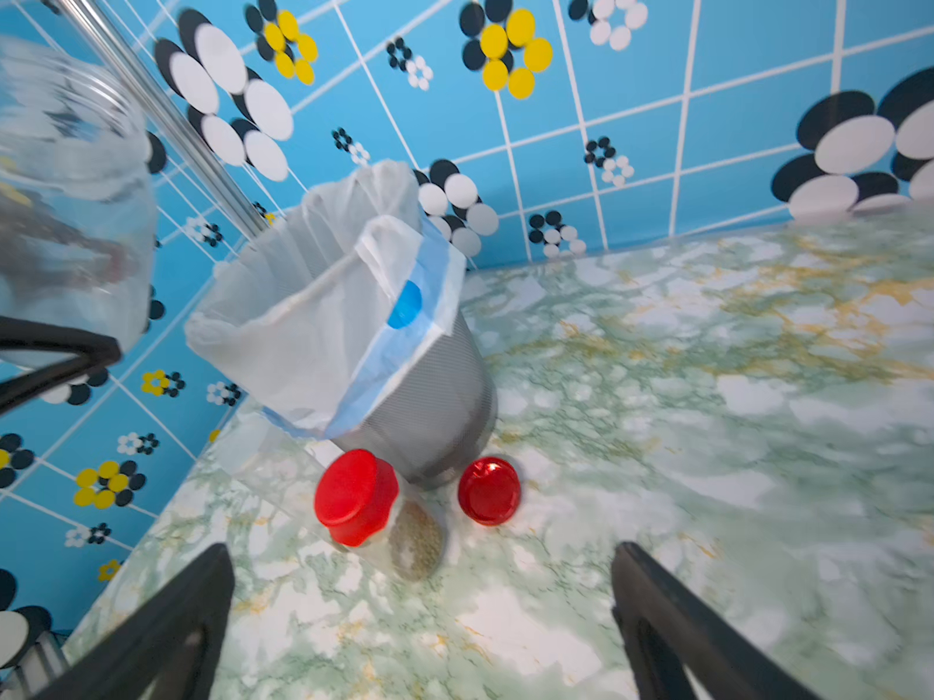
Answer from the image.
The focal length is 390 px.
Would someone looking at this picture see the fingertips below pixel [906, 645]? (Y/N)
N
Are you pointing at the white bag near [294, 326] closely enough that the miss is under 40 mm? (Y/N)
N
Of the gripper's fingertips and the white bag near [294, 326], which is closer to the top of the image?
the white bag near [294, 326]
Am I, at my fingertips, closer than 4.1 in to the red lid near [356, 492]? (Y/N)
N
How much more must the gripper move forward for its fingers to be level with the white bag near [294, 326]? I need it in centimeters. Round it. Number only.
18
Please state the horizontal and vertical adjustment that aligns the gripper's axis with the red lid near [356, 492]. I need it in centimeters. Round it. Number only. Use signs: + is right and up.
(-5, -15)
